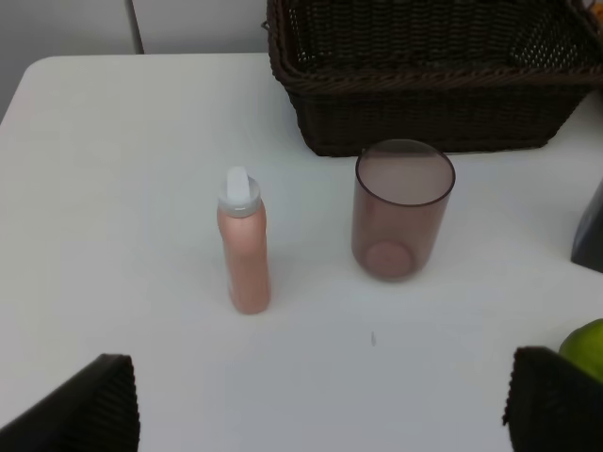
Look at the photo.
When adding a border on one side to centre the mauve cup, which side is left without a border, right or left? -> left
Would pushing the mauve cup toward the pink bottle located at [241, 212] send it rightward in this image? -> no
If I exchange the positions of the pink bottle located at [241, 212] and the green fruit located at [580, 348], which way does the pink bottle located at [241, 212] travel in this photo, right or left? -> right
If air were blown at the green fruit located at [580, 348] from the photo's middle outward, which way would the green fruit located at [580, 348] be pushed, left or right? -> right
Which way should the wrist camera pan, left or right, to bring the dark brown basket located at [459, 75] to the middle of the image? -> right
